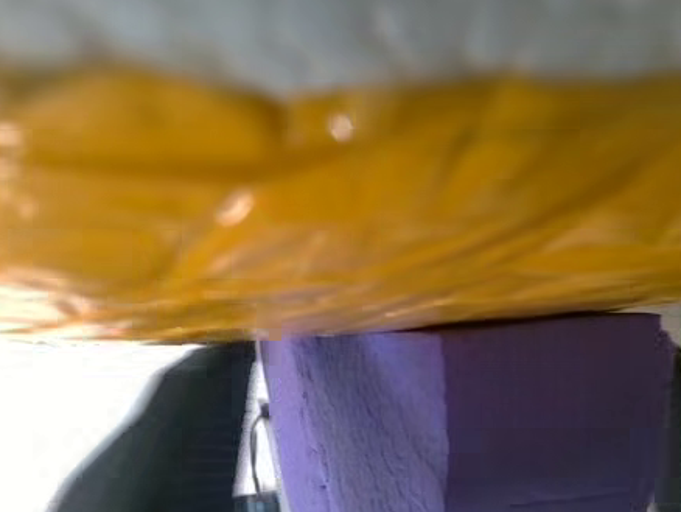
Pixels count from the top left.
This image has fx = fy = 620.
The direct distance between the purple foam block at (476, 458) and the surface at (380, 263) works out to 0.9 in.
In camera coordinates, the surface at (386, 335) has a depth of 2.8 in.
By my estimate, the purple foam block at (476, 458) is 2.4 in from the camera.
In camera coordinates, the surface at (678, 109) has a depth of 1.6 in.
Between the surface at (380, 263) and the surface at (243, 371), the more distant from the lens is the surface at (243, 371).
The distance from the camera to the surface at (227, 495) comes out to 3.2 in.
